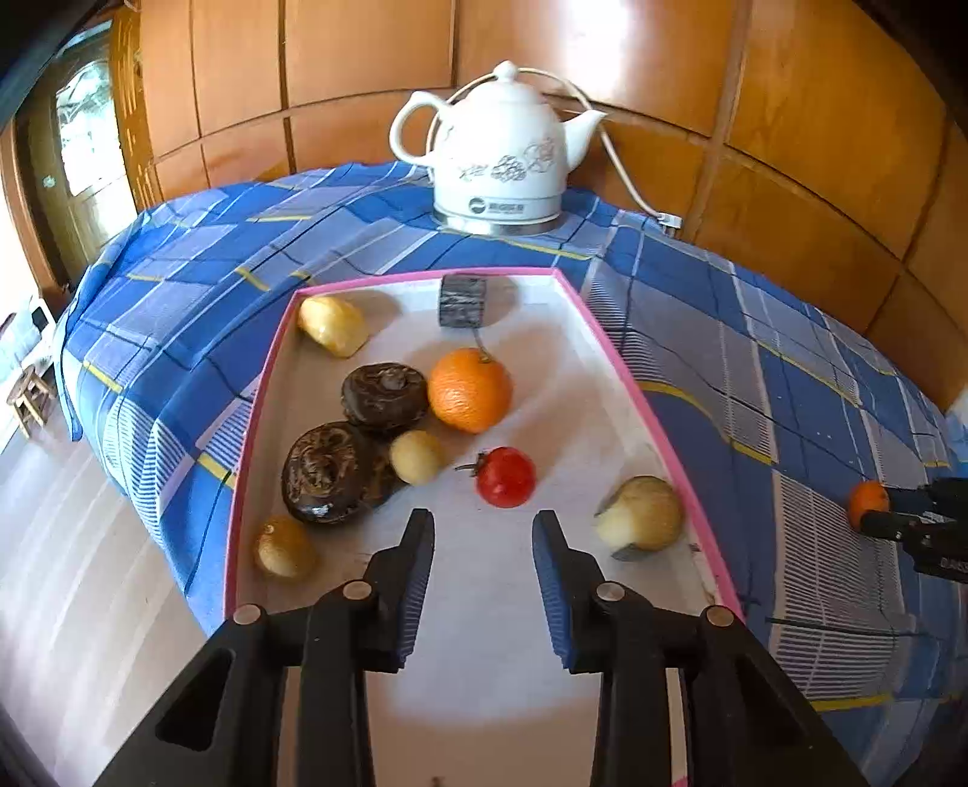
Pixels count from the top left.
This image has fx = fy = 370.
Prompt: If a flash went off at the camera, which object would its light reach last, the red tomato near x=506, y=474 or the white kettle?
Response: The white kettle

Prompt: If a sonar at the camera pinged, whose echo would come back last, the red tomato near x=506, y=474 or the white kettle?
Response: The white kettle

